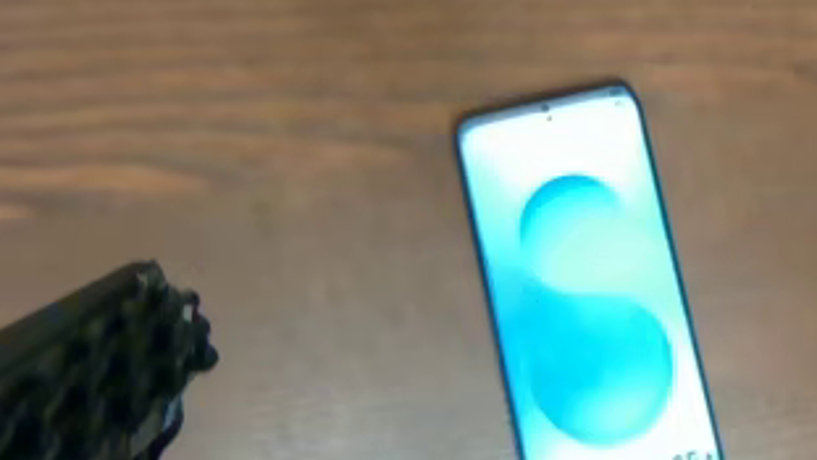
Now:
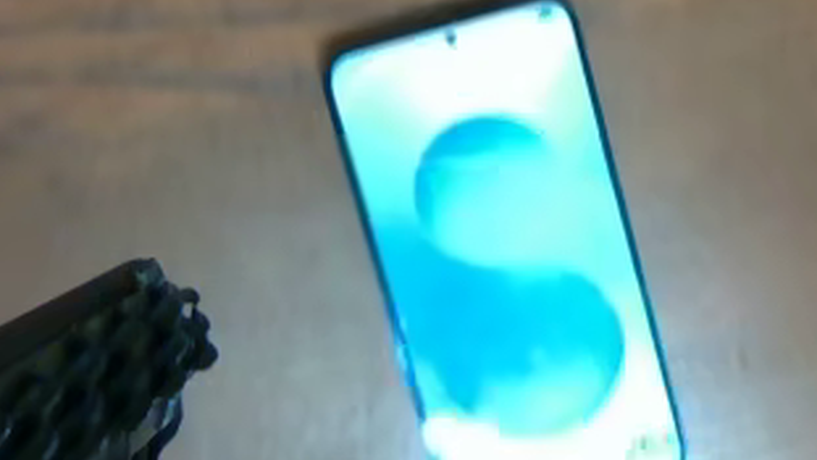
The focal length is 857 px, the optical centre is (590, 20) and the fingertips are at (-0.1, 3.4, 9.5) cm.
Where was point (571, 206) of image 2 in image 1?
[635, 251]
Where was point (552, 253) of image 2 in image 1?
[620, 288]
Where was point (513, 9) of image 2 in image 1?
[595, 95]
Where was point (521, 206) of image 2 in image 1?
[598, 248]
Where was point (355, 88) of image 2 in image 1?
[477, 147]
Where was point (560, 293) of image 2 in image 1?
[626, 320]
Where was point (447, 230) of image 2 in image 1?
[543, 263]
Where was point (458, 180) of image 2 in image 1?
[552, 224]
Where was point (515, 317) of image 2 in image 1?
[590, 339]
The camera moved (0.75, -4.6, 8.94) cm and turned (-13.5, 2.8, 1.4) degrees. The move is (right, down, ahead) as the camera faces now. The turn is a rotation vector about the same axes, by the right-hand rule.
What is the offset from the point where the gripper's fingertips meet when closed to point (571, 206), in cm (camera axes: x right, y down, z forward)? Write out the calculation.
Same point in image 1: (635, 251)
Lens distortion: small
With the camera's turn undone = (635, 251) rotated by (13.5, -2.8, -1.4) degrees = (595, 43)
Parallax in y = 43 - 206 = -163 px
Pixels from centre = 43 - 20 = 23 px
Depth = (focal length * move down - pixels from centre * move ahead) / parallax = (857 * (-4.6) - 23 * 8.94) / (-163) = (-3942.2 - 205.62) / (-163) = -4147.82 / (-163) = 25.4 cm
Right of the camera = (x - centre x) * depth / focal length = (571 - 590) * 25.4 / 857 = -0.6 cm
Down from the camera = (y - centre y) * depth / focal length = (206 - 20) * 25.4 / 857 = 5.5 cm
Offset = (right, down, depth) - fingertips = (-0.6, 5.5, 25.4) - (-0.1, 3.4, 9.5) = (-0.5, 2.1, 15.9) cm
Between the fingers? no
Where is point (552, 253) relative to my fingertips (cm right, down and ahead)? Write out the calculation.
Same point in image 1: (620, 288)
Lens distortion: small
With the camera's turn undone = (620, 288) rotated by (13.5, -2.8, -1.4) degrees = (581, 78)
Parallax in y = 78 - 253 = -175 px
Pixels from centre = 78 - 20 = 58 px
Depth = (focal length * move down - pixels from centre * move ahead) / parallax = (857 * (-4.6) - 58 * 8.94) / (-175) = (-3942.2 - 518.52) / (-175) = -4460.72 / (-175) = 25.5 cm
Right of the camera = (x - centre x) * depth / focal length = (552 - 590) * 25.5 / 857 = -1.1 cm
Down from the camera = (y - centre y) * depth / focal length = (253 - 20) * 25.5 / 857 = 6.9 cm
Offset = (right, down, depth) - fingertips = (-1.1, 6.9, 25.5) - (-0.1, 3.4, 9.5) = (-1.0, 3.5, 16.0) cm
Between the fingers? no
